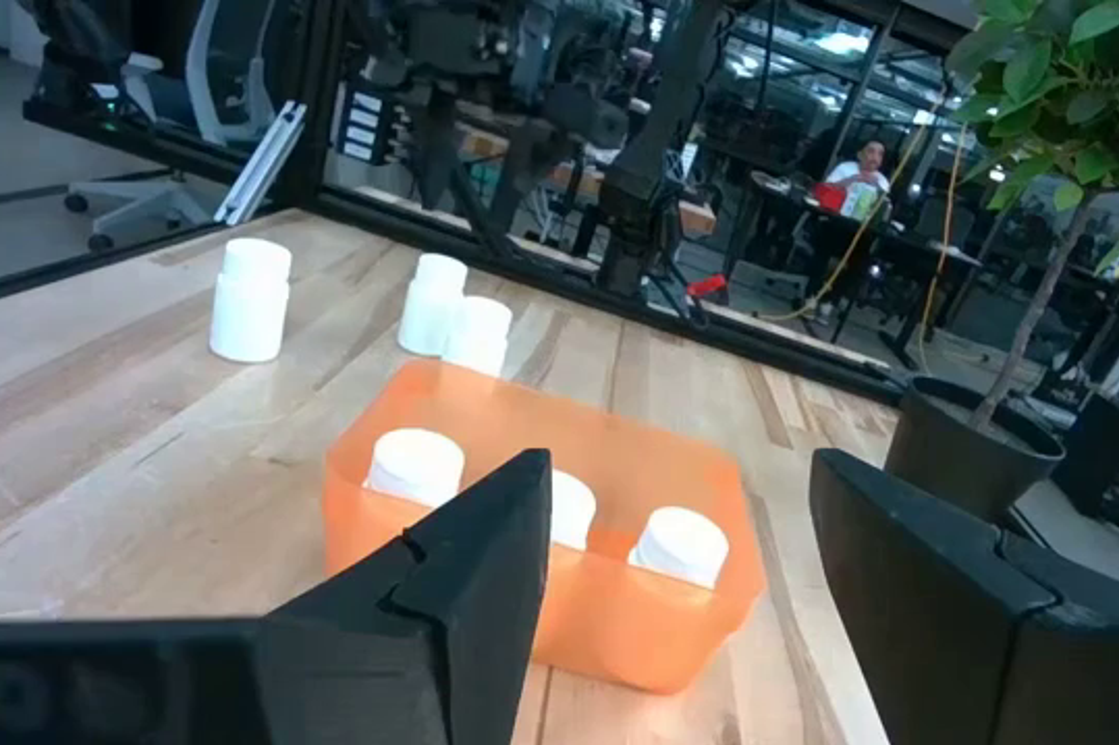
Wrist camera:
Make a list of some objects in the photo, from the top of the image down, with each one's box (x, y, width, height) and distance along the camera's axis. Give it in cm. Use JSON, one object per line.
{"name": "office chair", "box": [64, 0, 212, 251], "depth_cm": 240.7}
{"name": "office chair", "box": [913, 195, 63, 56], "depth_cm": 428.3}
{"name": "white plastic bottle", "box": [210, 239, 83, 124], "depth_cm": 40.4}
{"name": "white plastic bottle", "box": [399, 253, 68, 104], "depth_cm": 49.6}
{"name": "white plastic bottle", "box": [444, 297, 69, 81], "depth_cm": 44.5}
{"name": "orange plastic bin", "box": [324, 361, 440, 332], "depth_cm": 27.7}
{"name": "white plastic bottle", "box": [363, 427, 102, 81], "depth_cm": 26.4}
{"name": "white plastic bottle", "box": [550, 469, 46, 81], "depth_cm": 28.6}
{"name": "white plastic bottle", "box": [629, 506, 100, 83], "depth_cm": 28.3}

